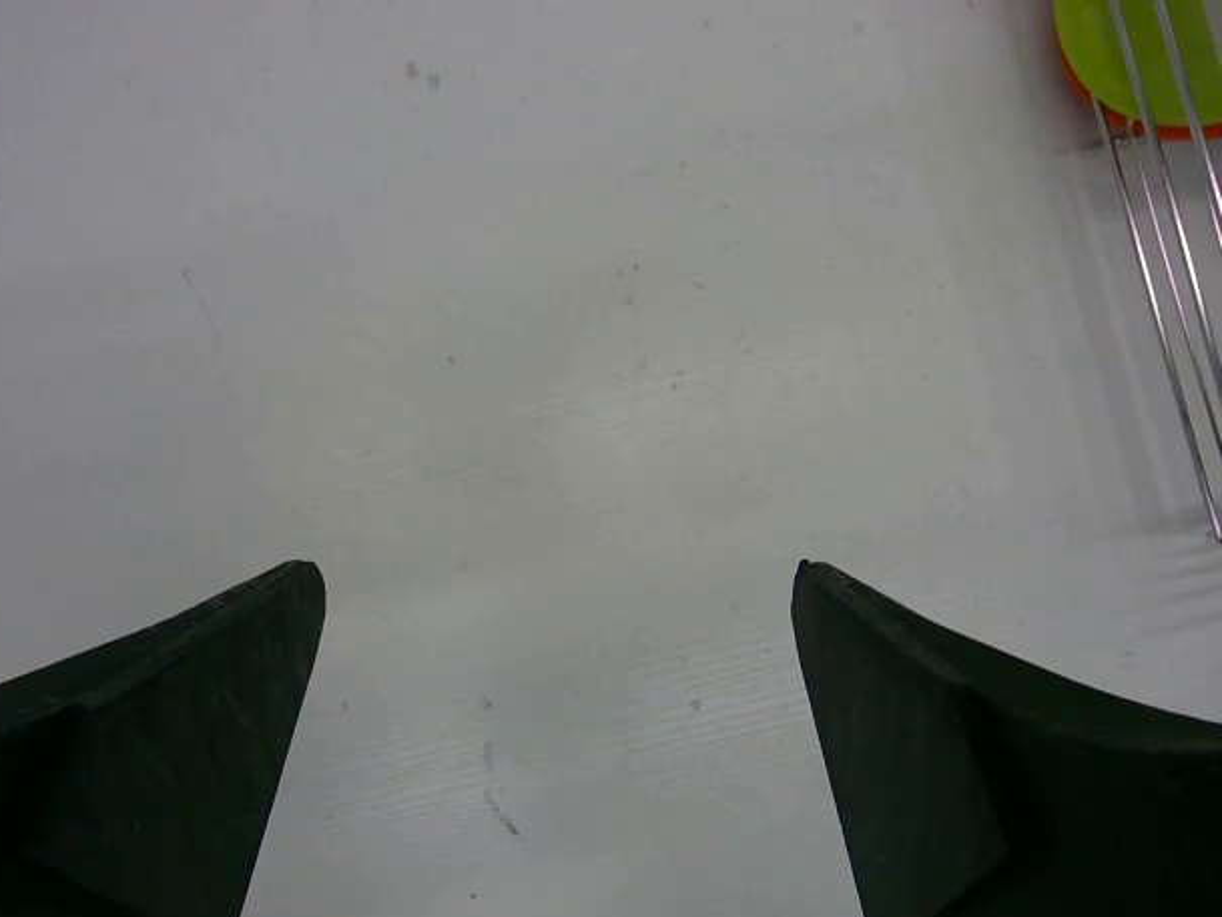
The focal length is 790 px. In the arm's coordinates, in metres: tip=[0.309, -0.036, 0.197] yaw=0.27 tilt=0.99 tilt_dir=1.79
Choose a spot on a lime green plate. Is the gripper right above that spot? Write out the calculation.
Lime green plate: pixel (1094, 75)
Where the gripper would land: (541, 577)
Gap right in the picture ≈ 0.254 m
Gap up in the picture ≈ 0.228 m
Picture right, in the arm's axes = (cos(yaw), sin(yaw)) = (cos(0.27), sin(0.27)) = (0.964, 0.267)
Picture up, in the arm's axes = (-sin(yaw), cos(yaw)) = (-0.267, 0.964)
Move = gap right × picture right + gap up × picture up = 0.254 × (0.964, 0.267) + 0.228 × (-0.267, 0.964) = (0.184, 0.288) m
New position = tip + move = (0.309, -0.036) + (0.184, 0.288) = (0.493, 0.252) m
Length of the move = √(0.184² + 0.288²) = 0.342 m
Lined up (within 0.02 m)? 0.342 ≥ 0.02, so no
